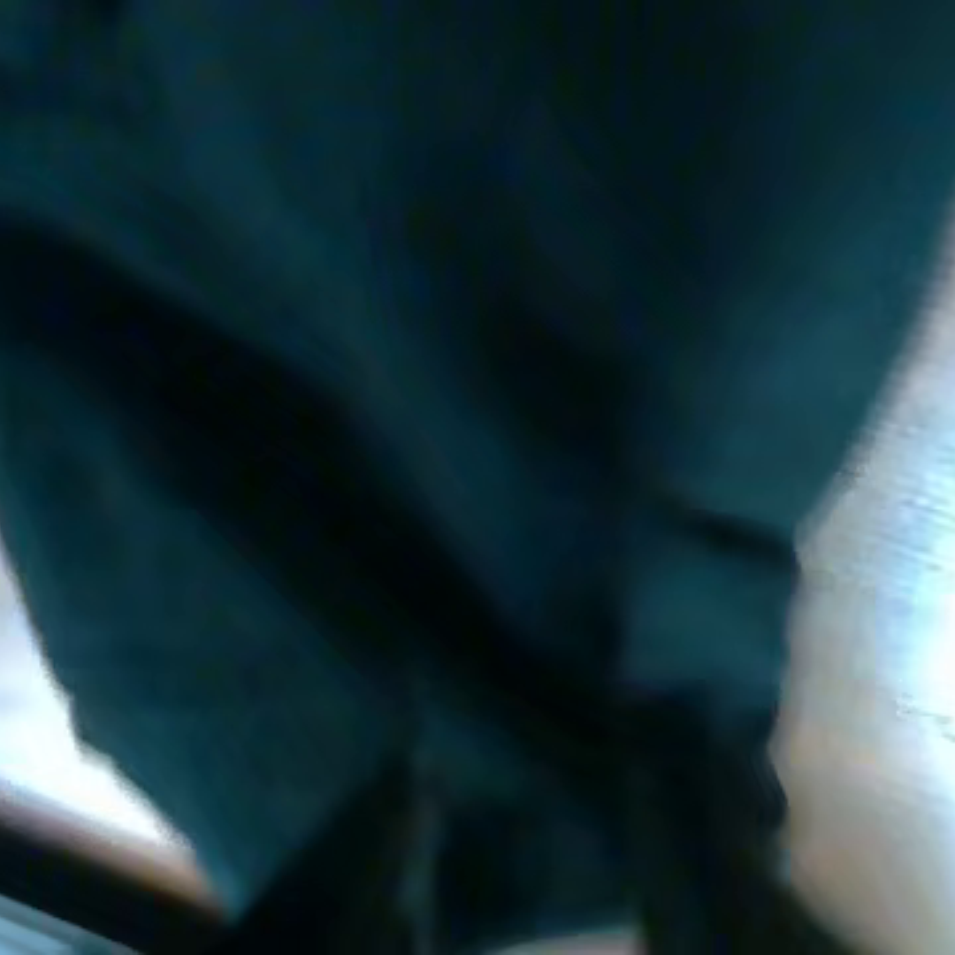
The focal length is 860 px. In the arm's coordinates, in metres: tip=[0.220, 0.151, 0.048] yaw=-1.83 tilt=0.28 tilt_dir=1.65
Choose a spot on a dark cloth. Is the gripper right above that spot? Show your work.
Dark cloth: pixel (415, 290)
Spot straight below the gripper: (622, 521)
Error right in the picture ≈ -0.035 m
Error up in the picture ≈ 0.036 m
Picture right, in the arm's axes = (cos(yaw), sin(yaw)) = (cos(-1.83), sin(-1.83)) = (-0.256, -0.967)
Picture up, in the arm's axes = (-sin(yaw), cos(yaw)) = (0.967, -0.256)
Move = error right × picture right + error up × picture up = -0.035 × (-0.256, -0.967) + 0.036 × (0.967, -0.256) = (0.044, 0.025) m
Goal = tip + move = (0.220, 0.151) + (0.044, 0.025) = (0.264, 0.176) m
Length of the move = √(0.044² + 0.025²) = 0.051 m
Lined up (within 0.02 m)? 0.051 ≥ 0.02, so no
